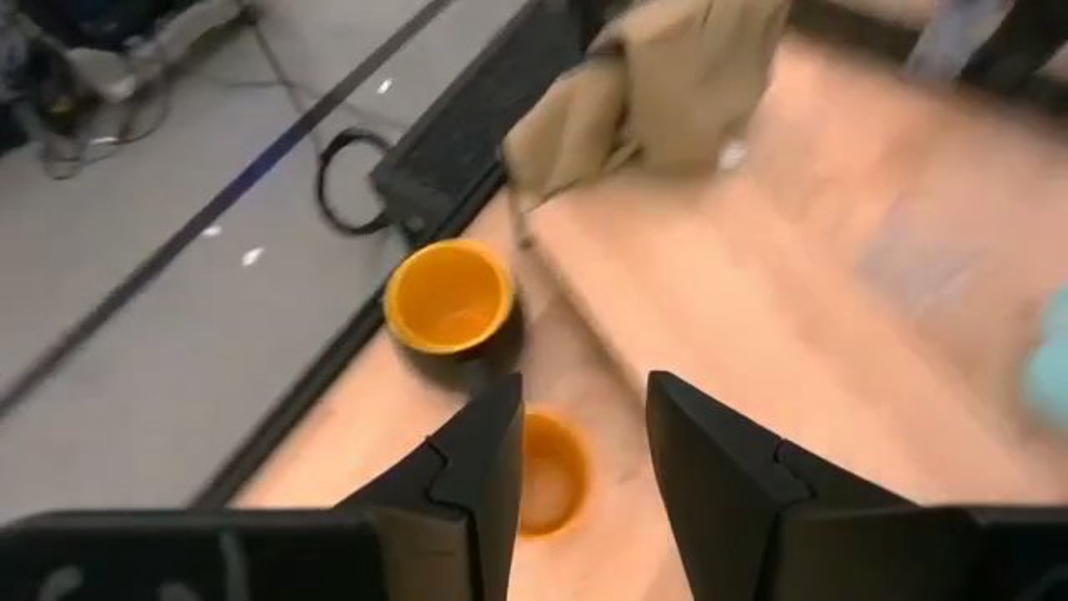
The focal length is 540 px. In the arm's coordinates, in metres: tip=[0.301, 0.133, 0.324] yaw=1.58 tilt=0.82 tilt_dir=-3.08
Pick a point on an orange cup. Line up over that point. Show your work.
Orange cup: pixel (548, 473)
Spot straight below the gripper: (581, 530)
Error right in the image ~ -0.024 m
Error up in the image ~ 0.040 m
Image right, in the arm's axes = (cos(yaw), sin(yaw)) = (cos(1.58), sin(1.58)) = (-0.009, 1.000)
Image up, in the arm's axes = (-sin(yaw), cos(yaw)) = (-1.000, -0.009)
Move = error right * image right + error up * image up = -0.024 * (-0.009, 1.000) + 0.040 * (-1.000, -0.009) = (-0.040, -0.024) m
New position = tip + move = (0.301, 0.133) + (-0.040, -0.024) = (0.261, 0.109) m
Length of the move = sqrt((-0.040)**2 + (-0.024)**2) = 0.047 m
Already lined up (within 0.02 m)? 0.047 >= 0.02, so no
